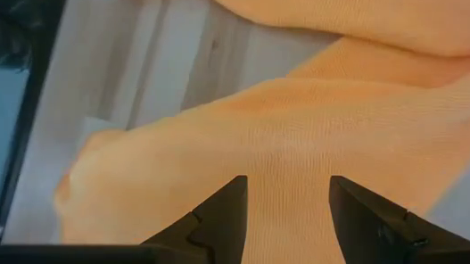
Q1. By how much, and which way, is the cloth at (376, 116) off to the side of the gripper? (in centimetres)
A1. right by 4.9 centimetres

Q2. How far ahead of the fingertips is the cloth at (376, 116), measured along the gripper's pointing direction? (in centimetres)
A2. 4.8 centimetres

